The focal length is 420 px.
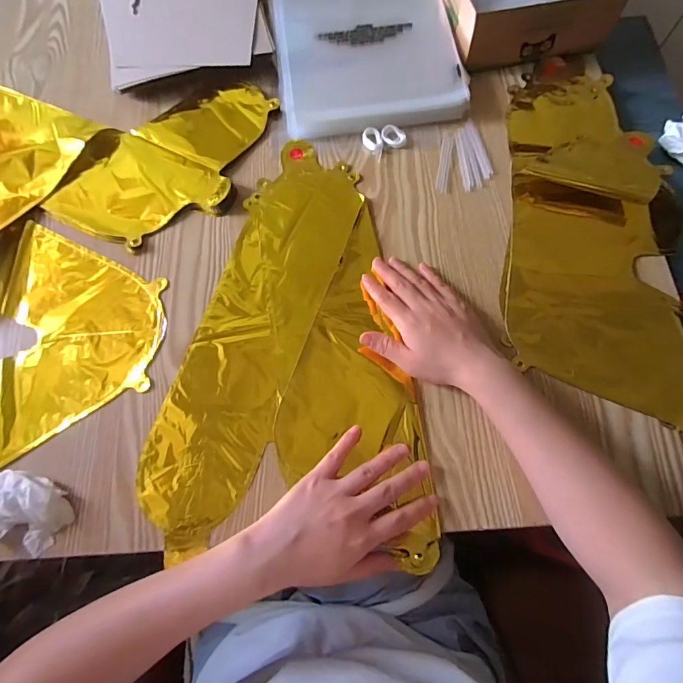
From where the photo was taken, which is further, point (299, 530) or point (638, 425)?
point (638, 425)

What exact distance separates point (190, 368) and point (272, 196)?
0.694 feet

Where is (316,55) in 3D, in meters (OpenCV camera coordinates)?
(-0.030, -0.348, 0.505)

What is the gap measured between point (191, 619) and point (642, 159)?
2.019 ft

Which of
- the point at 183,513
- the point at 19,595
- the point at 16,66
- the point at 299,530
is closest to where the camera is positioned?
the point at 299,530

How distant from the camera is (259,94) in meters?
0.514

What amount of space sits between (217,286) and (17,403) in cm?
22.2

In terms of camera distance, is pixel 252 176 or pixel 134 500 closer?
pixel 134 500

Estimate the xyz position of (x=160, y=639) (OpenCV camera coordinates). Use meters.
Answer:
(-0.129, 0.213, 0.311)

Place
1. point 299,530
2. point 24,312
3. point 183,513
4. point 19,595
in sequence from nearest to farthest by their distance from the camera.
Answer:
point 299,530 < point 183,513 < point 24,312 < point 19,595

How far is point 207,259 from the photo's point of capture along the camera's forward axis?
1.513 feet

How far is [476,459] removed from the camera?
38.6 cm

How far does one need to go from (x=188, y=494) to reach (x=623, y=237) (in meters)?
0.507

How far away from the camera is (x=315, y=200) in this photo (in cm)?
47.5

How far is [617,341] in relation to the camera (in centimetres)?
40.7

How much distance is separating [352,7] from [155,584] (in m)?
0.657

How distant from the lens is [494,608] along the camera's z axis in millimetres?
601

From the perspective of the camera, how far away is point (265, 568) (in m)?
0.329

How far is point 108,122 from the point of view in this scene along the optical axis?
0.530m

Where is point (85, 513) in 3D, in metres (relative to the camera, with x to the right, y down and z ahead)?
(-0.231, 0.155, 0.391)

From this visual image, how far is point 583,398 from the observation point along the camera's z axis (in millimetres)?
399

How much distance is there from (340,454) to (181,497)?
15.0cm

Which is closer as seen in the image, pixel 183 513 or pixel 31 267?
pixel 183 513
